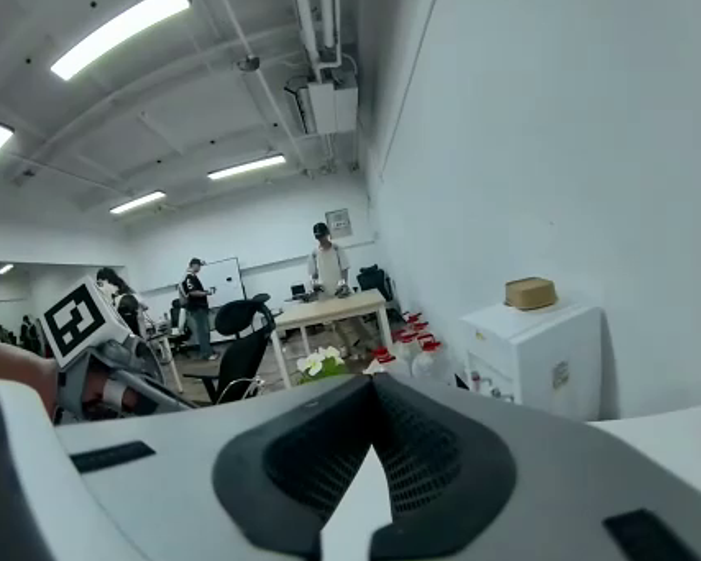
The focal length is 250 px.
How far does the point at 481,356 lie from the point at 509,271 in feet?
1.461

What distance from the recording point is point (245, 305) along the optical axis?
1.052 meters

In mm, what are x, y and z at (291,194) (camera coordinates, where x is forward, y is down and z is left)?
(5246, -1890, 1340)

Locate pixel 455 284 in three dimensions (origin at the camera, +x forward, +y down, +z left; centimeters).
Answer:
(150.1, 3.6, -67.0)

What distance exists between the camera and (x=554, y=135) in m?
0.468

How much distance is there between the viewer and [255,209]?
5.222 metres

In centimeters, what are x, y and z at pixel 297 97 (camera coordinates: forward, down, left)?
(241.3, -210.5, 65.9)

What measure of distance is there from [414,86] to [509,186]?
3.664 ft

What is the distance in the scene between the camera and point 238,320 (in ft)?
3.430

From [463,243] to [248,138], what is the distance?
4.263 m

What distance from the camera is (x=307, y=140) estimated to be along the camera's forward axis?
4.001 m

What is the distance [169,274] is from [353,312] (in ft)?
17.048

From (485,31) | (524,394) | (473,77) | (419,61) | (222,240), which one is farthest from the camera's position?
(222,240)

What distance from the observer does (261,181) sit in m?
5.106

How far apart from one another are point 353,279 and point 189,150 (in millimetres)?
4096

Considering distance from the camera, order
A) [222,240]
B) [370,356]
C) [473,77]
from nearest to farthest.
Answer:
[473,77] → [370,356] → [222,240]

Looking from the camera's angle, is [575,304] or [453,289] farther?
[453,289]

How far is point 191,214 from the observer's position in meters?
5.127

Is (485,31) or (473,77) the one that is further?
(473,77)

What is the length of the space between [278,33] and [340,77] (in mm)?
873

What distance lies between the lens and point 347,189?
17.364 feet

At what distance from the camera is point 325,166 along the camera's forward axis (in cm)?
514.8
